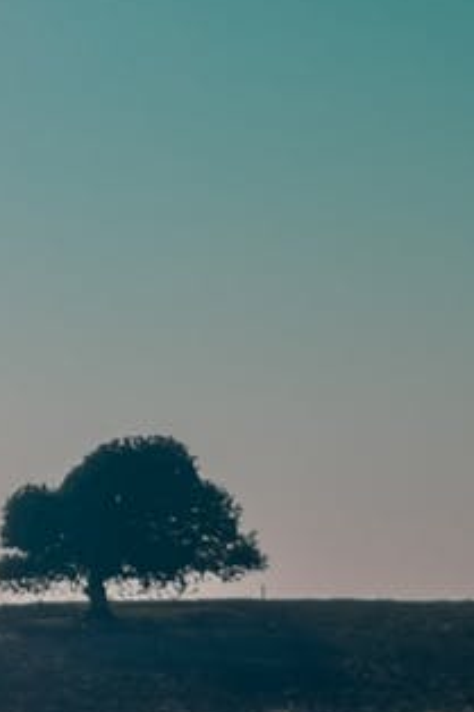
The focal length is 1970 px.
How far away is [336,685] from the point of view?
260 ft

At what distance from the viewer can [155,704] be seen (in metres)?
74.9

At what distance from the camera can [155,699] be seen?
250 ft

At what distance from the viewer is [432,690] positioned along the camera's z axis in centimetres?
7607

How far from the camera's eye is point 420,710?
69071 millimetres

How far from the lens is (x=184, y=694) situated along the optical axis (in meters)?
77.7

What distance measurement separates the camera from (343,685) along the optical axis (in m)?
79.2
